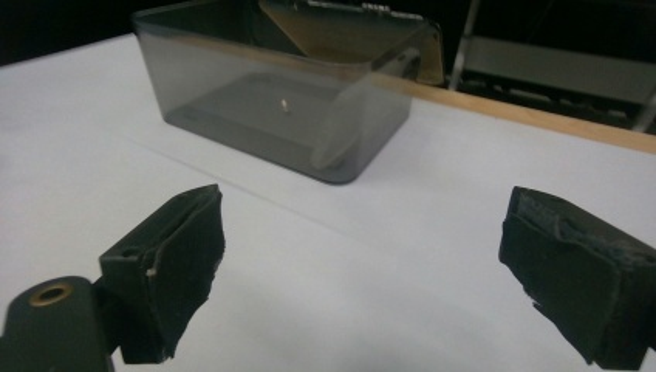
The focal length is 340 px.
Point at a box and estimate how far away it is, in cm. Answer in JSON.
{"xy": [269, 68], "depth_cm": 23.7}
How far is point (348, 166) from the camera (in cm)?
26.6
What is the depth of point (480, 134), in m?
0.35
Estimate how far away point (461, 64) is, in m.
1.61
